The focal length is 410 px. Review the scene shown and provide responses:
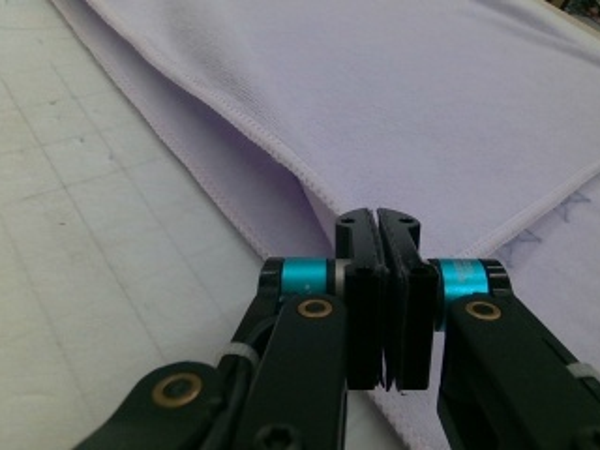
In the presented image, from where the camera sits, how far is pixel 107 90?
18.5 cm

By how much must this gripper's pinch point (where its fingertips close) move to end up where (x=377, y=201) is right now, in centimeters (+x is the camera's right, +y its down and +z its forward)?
(1.4, -1.7, 5.9)

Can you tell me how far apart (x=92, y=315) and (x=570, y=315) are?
0.168 meters

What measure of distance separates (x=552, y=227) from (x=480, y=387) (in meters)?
0.156

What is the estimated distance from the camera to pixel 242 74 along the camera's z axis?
0.195m

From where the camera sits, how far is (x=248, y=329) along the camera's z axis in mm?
74

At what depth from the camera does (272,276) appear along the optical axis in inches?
3.20

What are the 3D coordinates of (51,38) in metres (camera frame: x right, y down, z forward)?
(-0.117, -0.088, 0.202)

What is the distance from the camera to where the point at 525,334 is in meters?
0.062

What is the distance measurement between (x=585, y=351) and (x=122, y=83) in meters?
0.220

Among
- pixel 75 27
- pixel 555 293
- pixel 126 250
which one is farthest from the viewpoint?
pixel 75 27

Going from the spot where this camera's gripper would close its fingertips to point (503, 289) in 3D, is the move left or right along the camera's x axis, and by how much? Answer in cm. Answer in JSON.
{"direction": "right", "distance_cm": 2.1}

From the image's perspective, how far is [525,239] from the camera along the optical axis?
0.174 m

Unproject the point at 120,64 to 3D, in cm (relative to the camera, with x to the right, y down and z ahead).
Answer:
(-8.4, -7.6, 19.9)

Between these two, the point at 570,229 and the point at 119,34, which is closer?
the point at 570,229

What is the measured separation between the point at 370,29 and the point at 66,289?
0.793 ft

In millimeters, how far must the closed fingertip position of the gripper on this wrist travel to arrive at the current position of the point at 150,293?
68

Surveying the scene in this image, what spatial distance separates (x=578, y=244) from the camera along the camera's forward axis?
178 mm

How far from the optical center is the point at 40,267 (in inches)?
5.04

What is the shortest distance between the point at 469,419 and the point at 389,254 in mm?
34

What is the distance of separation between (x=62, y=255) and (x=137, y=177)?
0.129 ft

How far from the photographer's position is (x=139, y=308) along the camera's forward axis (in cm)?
12.5

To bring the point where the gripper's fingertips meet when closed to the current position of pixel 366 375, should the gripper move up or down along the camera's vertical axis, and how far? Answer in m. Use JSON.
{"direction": "down", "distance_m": 0.023}

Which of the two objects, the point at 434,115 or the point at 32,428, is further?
the point at 434,115

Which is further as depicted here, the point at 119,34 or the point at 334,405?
the point at 119,34

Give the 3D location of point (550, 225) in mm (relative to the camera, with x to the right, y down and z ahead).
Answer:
(119, 0, 183)

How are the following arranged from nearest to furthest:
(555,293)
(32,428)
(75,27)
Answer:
(32,428) → (555,293) → (75,27)
